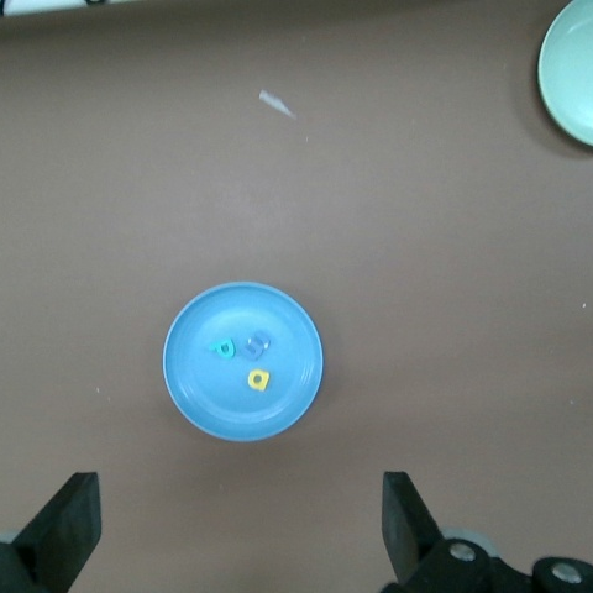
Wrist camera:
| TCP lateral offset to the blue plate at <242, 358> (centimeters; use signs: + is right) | -2.9 |
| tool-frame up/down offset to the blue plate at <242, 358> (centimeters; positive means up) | -4.9 |
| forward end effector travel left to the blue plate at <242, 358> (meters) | 0.443 |
